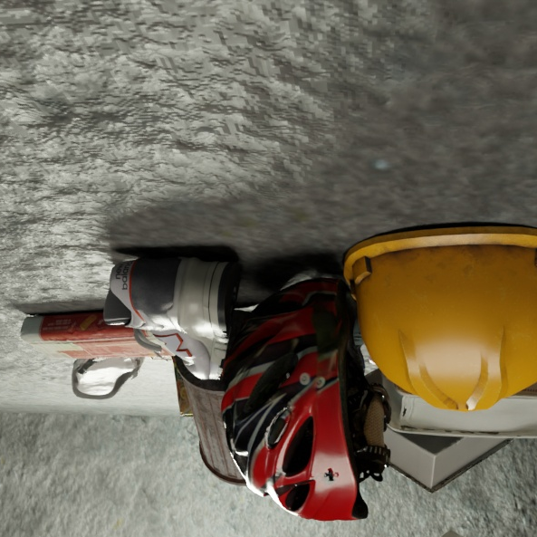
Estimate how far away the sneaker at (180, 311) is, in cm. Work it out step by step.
Edges: (103, 308), (233, 308)
Physical span across the view ≈ 12.7 cm
Apparent span = 233 − 103 = 130 px
Focal length ≈ 830 px
Depth = focal length × physical span ÷ apparent span = 830 × 12.7 ÷ 130 = 81.1 cm
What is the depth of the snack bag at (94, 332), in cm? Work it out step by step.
Edges: (21, 329), (170, 355)
Physical span across the view ≈ 19.0 cm
Apparent span = √((170 − 21)² + (355 − 329)²) = 151 px
Depth = focal length × physical span ÷ apparent span = 830 × 19.0 ÷ 151 = 104.4 cm
